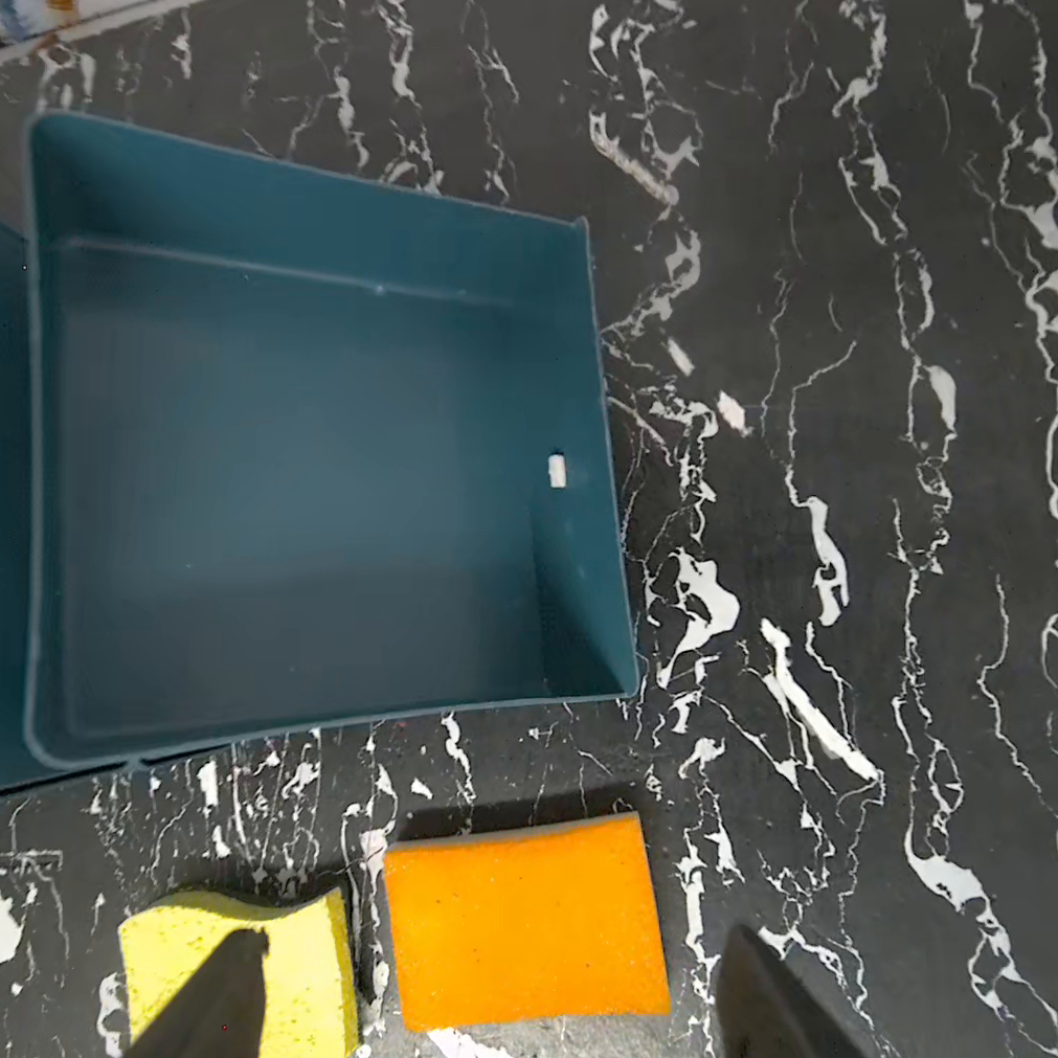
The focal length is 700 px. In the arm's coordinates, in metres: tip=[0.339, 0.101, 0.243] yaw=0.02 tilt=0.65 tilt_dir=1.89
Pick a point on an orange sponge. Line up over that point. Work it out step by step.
Orange sponge: at (523, 921)
Going straight down, the gripper lands at: (605, 767)
Gap right in the image ≈ -0.033 m
Gap up in the image ≈ -0.057 m
Image right, in the arm's axes = (cos(yaw), sin(yaw)) = (cos(0.02), sin(0.02)) = (1.000, 0.020)
Image up, in the arm's axes = (-sin(yaw), cos(yaw)) = (-0.020, 1.000)
Move = gap right × image right + gap up × image up = -0.033 × (1.000, 0.020) + (-0.057) × (-0.020, 1.000) = (-0.032, -0.058) m
Goal = tip + move = (0.339, 0.101) + (-0.032, -0.058) = (0.307, 0.043) m
Distance to move = √((-0.032)² + (-0.058)²) = 0.066 m
Lined up to begin with (within 0.02 m)? 0.066 ≥ 0.02, so no
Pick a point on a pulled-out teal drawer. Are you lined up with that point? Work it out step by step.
Pulled-out teal drawer: at (312, 450)
Going straight down, the gripper lands at: (605, 767)
Gap right in the image ≈ -0.110 m
Gap up in the image ≈ 0.120 m
Image right, in the arm's axes = (cos(yaw), sin(yaw)) = (cos(0.02), sin(0.02)) = (1.000, 0.020)
Image up, in the arm's axes = (-sin(yaw), cos(yaw)) = (-0.020, 1.000)
Move = gap right × image right + gap up × image up = -0.110 × (1.000, 0.020) + 0.120 × (-0.020, 1.000) = (-0.112, 0.118) m
Goal = tip + move = (0.339, 0.101) + (-0.112, 0.118) = (0.227, 0.219) m
Distance to move = √((-0.112)² + 0.118²) = 0.163 m
Lined up (within 0.02 m)? 0.163 ≥ 0.02, so no
